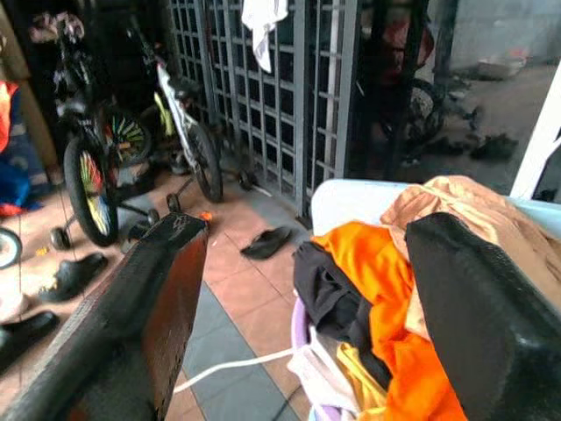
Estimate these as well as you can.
Given the point at <436, 381> and the point at <156, 288>, the farther one from the lens is the point at <436, 381>.
Measured from the camera, the farther of the point at <274, 350> and the point at <239, 280> is the point at <239, 280>.
As the crow flies, the point at <436, 381> to the point at <253, 381> is 82.5 cm.
Of the point at <253, 381> and the point at <340, 202>, the one in front from the camera's view is the point at <340, 202>.
The photo places the point at <440, 28> at a depth of 101.3 cm.
